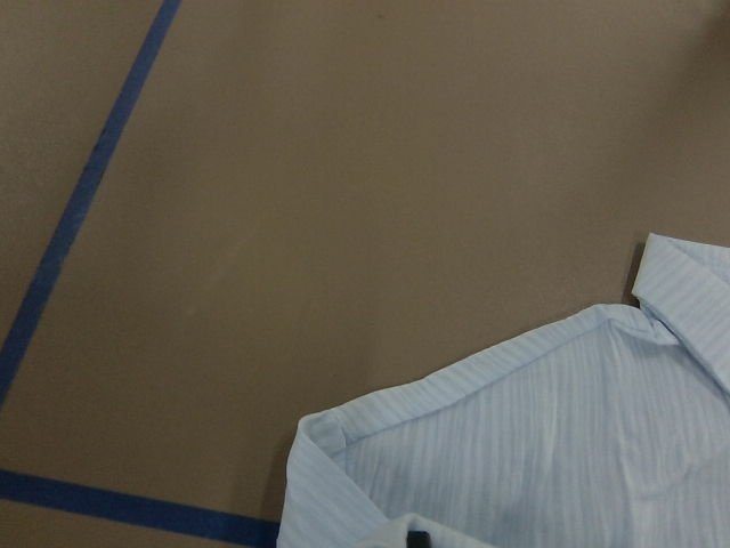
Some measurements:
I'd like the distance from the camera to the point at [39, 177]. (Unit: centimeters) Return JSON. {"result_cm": 25.4}
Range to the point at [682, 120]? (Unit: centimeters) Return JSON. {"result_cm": 31.4}
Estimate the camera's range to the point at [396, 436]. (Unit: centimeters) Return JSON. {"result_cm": 22.4}
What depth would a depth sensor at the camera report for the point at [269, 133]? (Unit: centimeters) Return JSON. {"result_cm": 27.8}
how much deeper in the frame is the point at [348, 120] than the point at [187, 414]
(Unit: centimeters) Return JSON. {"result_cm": 6.8}
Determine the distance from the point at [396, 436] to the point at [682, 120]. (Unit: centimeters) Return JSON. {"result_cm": 25.4}
